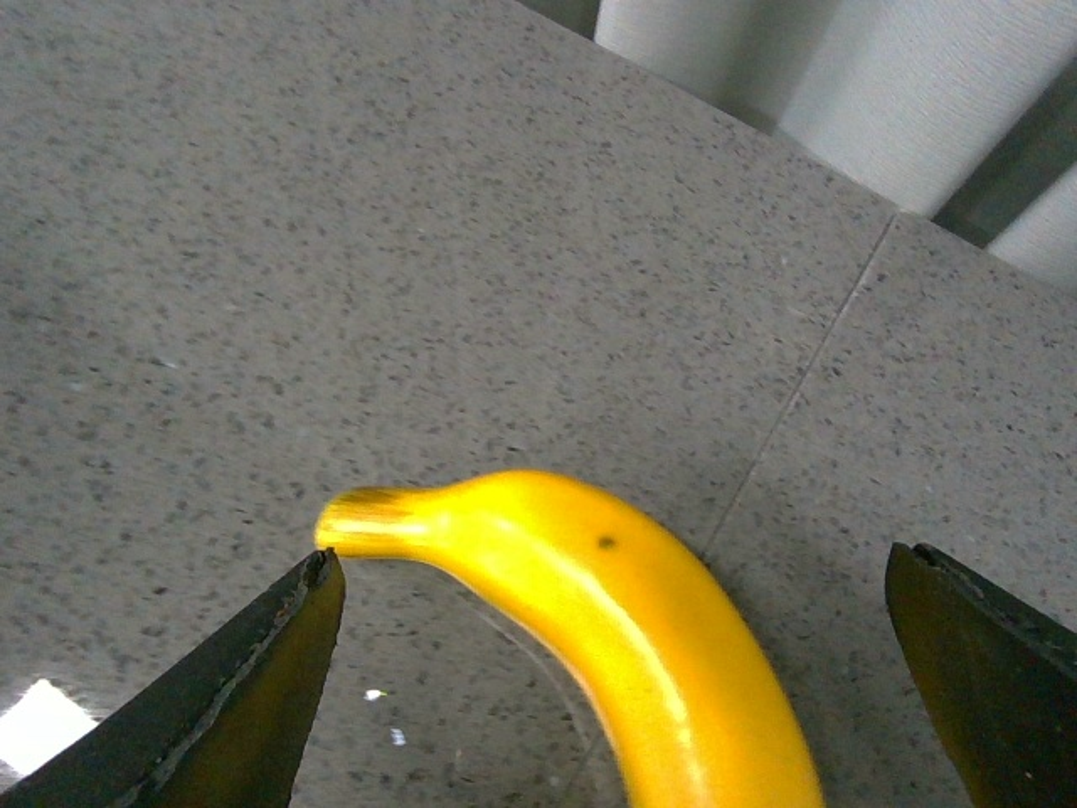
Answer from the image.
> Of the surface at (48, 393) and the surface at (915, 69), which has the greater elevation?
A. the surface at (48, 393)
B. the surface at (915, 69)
B.
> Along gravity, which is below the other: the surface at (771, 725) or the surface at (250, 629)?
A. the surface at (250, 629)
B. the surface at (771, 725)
B.
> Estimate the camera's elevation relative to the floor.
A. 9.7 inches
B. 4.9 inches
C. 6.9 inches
C.
